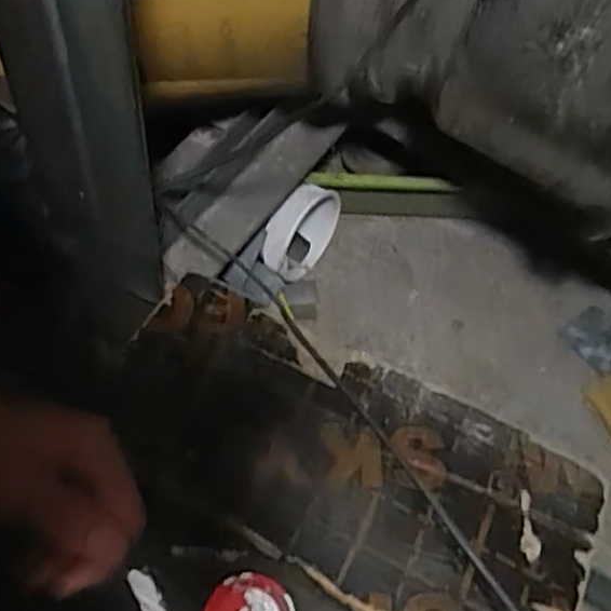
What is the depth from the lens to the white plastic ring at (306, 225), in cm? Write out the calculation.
Opposite edges: (328, 189), (272, 271)
True size across the view ≈ 9.1 cm
Size in pixels = sqrt((328 - 272)^2 + (271 - 189)^2) = 99 px
Focal length ≈ 710 px
Distance from the camera = focal length * true size / size in pixels = 710 * 9.1 / 99 = 65.3 cm
